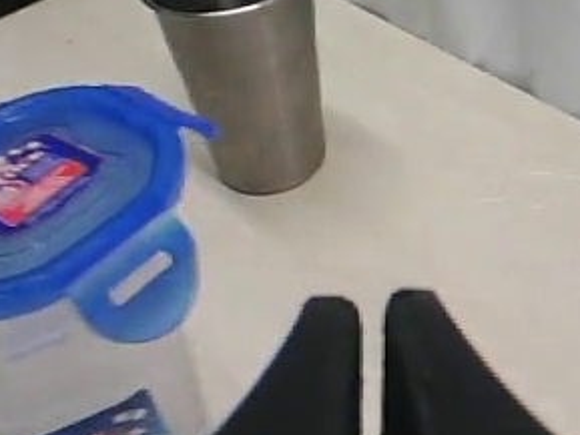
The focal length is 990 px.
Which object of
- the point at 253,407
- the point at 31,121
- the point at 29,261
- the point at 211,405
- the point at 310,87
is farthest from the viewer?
the point at 310,87

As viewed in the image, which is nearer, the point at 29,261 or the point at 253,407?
the point at 253,407

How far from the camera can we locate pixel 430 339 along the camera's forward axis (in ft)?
0.33

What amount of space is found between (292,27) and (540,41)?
0.15 metres

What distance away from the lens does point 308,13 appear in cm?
48.6

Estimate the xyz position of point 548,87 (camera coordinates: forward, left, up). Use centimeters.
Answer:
(55.9, -14.9, 7.5)

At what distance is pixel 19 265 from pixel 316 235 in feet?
0.90

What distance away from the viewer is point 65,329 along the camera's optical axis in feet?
0.85

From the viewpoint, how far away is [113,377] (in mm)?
284

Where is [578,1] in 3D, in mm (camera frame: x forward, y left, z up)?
(500, -150, 112)

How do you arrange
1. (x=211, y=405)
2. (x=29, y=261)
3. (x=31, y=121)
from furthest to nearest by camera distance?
(x=211, y=405), (x=31, y=121), (x=29, y=261)

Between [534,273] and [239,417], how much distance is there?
39.9 cm

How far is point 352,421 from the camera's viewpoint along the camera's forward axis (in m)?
0.09

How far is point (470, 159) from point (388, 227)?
0.07 metres

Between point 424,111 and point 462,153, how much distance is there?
0.05m

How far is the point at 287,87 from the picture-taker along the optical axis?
1.631 ft

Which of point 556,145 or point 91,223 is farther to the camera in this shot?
point 556,145

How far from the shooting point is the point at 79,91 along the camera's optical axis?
29.7 centimetres

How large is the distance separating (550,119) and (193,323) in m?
0.23

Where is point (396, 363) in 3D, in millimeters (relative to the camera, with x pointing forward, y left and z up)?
(98, -10, -14)

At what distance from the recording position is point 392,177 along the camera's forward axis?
53.7 cm

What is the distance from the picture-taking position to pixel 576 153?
524mm

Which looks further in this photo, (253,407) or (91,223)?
(91,223)
